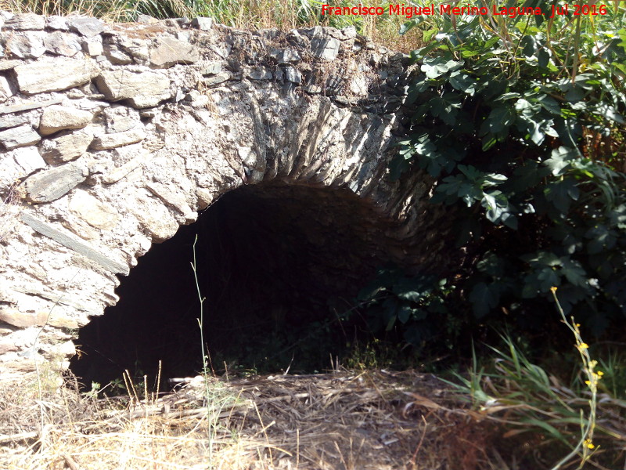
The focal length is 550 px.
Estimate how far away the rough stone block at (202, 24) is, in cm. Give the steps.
Endpoints: (191, 23), (213, 24)
True size ~ 11.2 cm
Size in the image = sqrt((213 - 191)**2 + (24 - 23)**2) = 22 px
Depth = focal length * true size / size in the image = 550 * 11.2 / 22 = 280.0 cm
